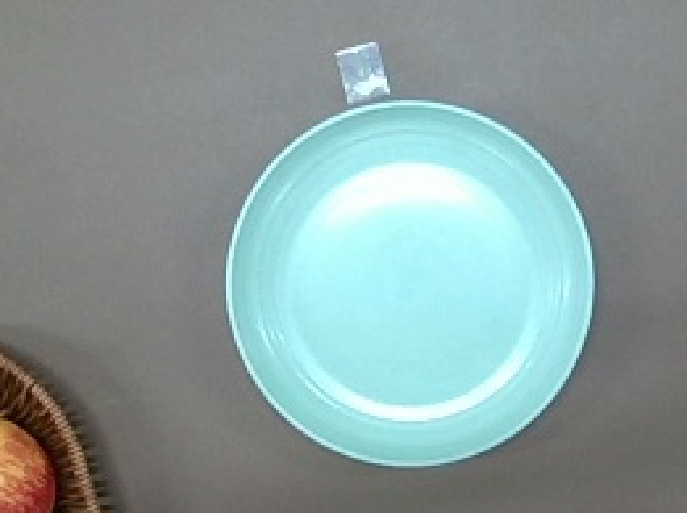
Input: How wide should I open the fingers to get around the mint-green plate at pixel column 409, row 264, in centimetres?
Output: 19.7
